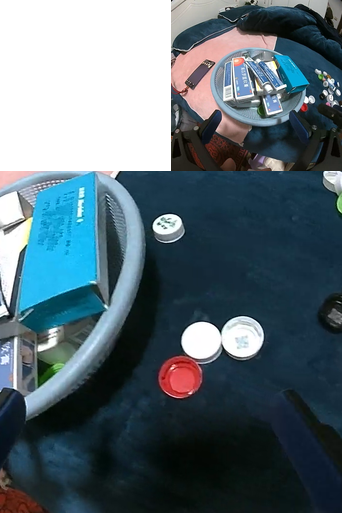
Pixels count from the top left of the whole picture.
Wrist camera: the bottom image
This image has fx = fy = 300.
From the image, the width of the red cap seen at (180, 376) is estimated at 3.2 cm.
